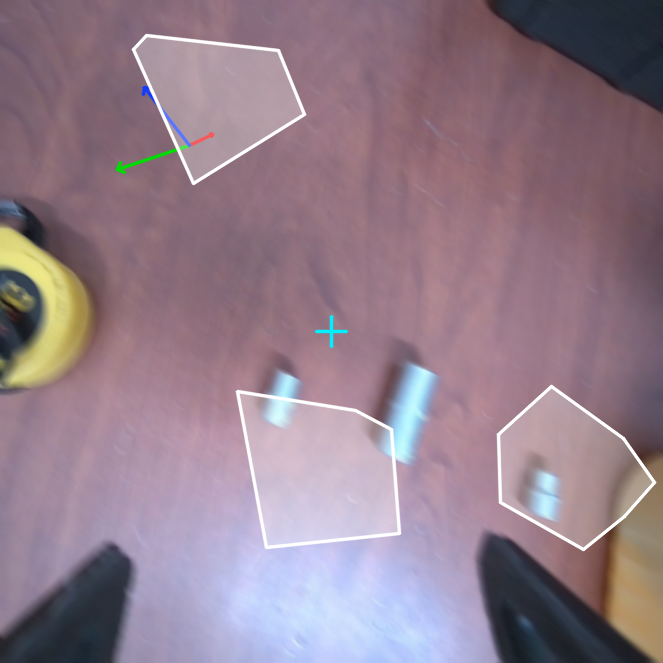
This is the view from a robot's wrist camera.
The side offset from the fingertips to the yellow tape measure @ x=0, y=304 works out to 12.1 centimeters to the left.
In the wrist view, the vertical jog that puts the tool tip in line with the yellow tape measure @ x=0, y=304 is 3.4 centimeters up.
